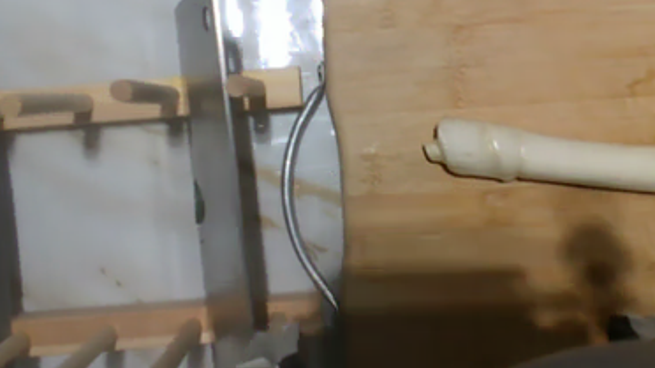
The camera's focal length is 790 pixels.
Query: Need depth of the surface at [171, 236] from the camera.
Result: 16.1 inches
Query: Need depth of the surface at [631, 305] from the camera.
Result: 15.6 inches
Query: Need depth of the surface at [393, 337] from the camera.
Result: 15.6 inches
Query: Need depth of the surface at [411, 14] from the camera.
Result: 15.1 inches
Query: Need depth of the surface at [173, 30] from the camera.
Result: 15.8 inches
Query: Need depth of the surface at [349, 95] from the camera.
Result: 15.2 inches
